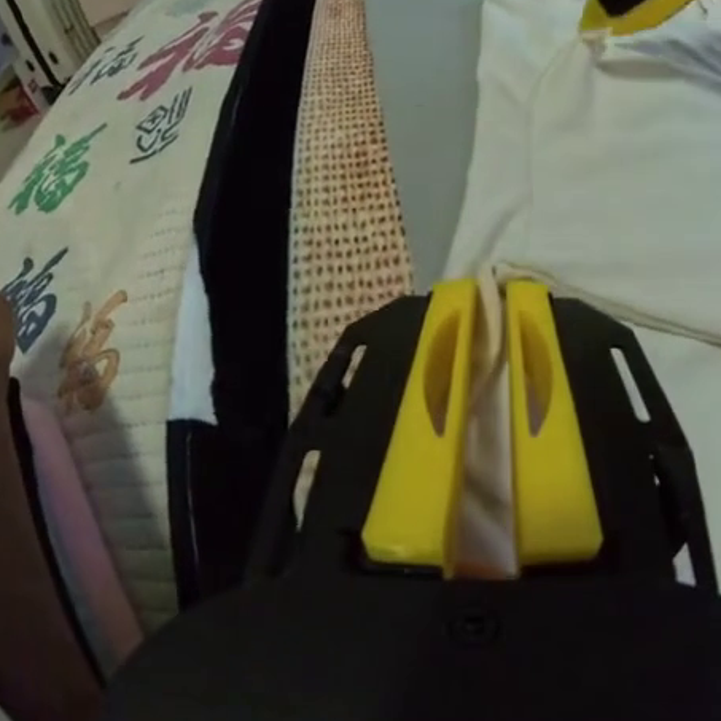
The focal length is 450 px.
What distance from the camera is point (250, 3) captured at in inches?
18.37

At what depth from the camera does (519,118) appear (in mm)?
274

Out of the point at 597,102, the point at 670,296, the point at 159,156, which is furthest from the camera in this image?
the point at 159,156

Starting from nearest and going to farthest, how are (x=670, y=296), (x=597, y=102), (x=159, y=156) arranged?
(x=670, y=296) < (x=597, y=102) < (x=159, y=156)

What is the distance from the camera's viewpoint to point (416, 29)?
373 mm

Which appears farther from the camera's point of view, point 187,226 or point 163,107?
point 163,107

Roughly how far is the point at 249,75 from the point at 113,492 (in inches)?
13.95

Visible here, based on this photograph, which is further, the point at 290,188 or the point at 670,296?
the point at 290,188

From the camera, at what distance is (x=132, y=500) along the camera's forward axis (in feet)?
0.803

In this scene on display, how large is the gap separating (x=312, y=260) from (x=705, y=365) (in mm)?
229

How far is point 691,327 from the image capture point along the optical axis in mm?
186

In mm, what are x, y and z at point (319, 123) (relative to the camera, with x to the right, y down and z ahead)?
(-41, -184, 328)

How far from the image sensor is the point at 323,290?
258 mm

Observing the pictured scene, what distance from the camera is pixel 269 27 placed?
410 mm

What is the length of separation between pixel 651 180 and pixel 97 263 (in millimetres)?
414

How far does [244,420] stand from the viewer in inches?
9.17

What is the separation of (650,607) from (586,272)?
20.5cm

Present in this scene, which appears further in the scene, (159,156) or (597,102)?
(159,156)

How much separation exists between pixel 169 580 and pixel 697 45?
24.12 inches

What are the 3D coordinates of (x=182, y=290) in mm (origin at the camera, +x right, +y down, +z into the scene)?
(-114, -40, 278)

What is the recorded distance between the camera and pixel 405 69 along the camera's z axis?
34.0cm

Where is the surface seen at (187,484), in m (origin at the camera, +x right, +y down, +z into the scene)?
(-0.089, 0.064, 0.225)

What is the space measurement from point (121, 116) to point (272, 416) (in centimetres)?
43.0
